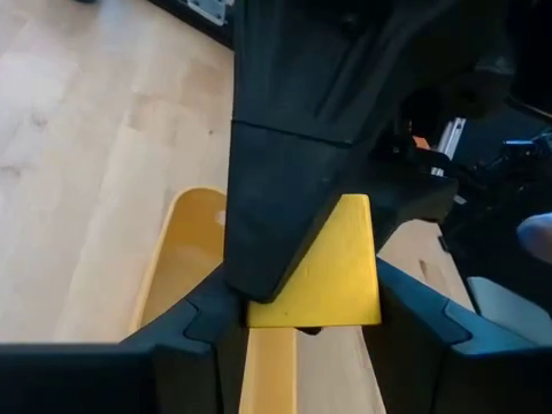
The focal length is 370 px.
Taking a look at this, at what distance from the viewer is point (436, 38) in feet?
0.24

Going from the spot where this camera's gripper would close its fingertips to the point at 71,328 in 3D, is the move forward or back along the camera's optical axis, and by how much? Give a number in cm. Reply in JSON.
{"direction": "forward", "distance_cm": 8.9}

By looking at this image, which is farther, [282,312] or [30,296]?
[30,296]

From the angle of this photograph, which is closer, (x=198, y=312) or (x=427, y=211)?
(x=198, y=312)

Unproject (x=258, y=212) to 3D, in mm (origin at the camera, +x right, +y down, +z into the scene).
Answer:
(-4, 1, 80)

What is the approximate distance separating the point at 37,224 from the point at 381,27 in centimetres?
22.4

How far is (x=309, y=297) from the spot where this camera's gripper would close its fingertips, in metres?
0.03

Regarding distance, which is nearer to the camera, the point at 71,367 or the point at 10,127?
the point at 71,367

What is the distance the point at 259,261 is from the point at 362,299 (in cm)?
2.4

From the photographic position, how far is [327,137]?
0.250 feet

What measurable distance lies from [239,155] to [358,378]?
0.901 ft

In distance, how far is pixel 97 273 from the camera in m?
0.23

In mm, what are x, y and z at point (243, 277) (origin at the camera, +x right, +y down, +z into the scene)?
(-7, 15, 80)

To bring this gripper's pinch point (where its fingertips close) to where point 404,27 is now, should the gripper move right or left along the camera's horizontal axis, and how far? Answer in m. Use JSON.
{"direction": "right", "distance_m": 0.017}

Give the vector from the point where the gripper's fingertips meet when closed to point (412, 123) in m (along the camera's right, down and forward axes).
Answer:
(0.045, -0.052, 0.035)

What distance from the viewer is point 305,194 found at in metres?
0.08

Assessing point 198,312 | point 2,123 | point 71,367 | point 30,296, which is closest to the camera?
point 71,367

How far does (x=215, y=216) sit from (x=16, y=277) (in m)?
0.12

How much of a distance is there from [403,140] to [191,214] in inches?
5.67

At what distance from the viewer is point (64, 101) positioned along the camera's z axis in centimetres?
28.7

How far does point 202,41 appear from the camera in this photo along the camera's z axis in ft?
1.55

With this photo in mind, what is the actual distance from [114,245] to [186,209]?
0.183ft

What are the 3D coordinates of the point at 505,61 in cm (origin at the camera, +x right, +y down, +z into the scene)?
(7.4, -4.7, 12.1)

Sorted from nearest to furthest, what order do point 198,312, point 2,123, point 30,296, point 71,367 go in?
point 71,367 < point 198,312 < point 30,296 < point 2,123

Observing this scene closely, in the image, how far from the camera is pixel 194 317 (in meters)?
0.07

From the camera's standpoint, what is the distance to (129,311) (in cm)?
22.3

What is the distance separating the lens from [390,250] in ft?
1.47
